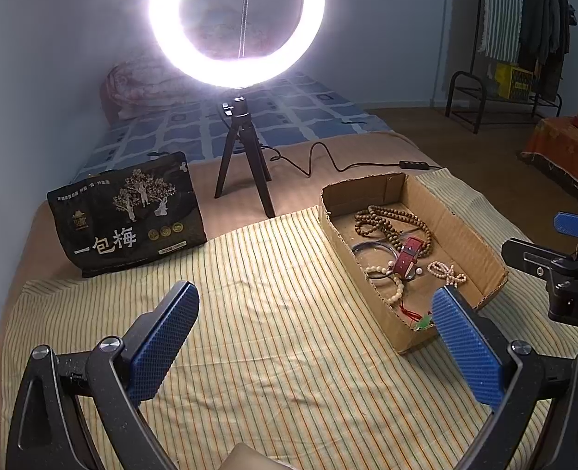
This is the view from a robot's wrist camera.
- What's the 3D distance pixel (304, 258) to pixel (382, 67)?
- Straight line: 1.819 meters.
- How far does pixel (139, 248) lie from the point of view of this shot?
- 0.388 meters, roughly.
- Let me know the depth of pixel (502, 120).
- Depth: 1.751 meters.
